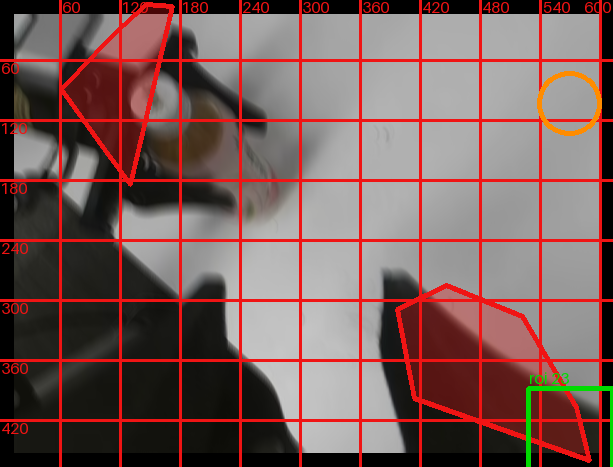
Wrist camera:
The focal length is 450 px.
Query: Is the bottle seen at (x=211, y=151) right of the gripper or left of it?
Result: Left!
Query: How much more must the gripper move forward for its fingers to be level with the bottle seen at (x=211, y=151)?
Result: Looks like 18.0 centimetres.
